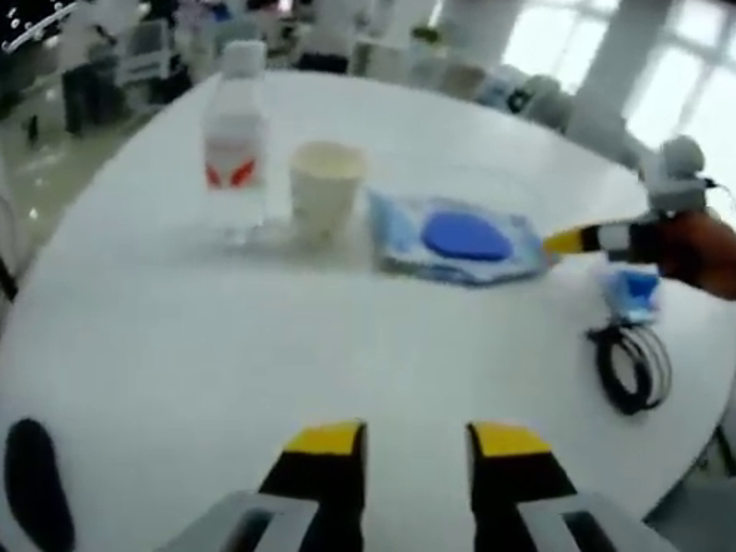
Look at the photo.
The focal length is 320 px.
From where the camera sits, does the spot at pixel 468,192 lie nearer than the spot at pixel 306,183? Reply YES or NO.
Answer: NO
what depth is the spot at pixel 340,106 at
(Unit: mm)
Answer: Somewhere near 606mm.
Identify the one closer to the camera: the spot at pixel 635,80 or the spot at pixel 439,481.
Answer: The spot at pixel 439,481, by the look of it.
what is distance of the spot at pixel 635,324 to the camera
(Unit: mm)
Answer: 301mm or so.
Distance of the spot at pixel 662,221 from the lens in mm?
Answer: It's 191mm away.
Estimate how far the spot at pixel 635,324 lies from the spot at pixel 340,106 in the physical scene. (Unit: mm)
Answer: That's roughly 666mm.
